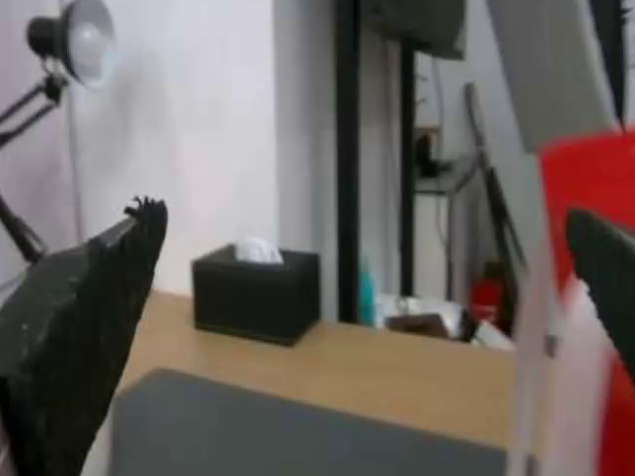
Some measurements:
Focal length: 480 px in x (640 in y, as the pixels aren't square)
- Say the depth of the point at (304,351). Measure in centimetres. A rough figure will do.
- 79cm
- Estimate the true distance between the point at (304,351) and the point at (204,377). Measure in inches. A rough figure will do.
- 6in
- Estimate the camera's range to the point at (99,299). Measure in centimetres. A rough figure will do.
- 10cm
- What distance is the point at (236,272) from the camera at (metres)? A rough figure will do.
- 0.82m
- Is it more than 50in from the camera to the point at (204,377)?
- no
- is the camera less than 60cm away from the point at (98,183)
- no
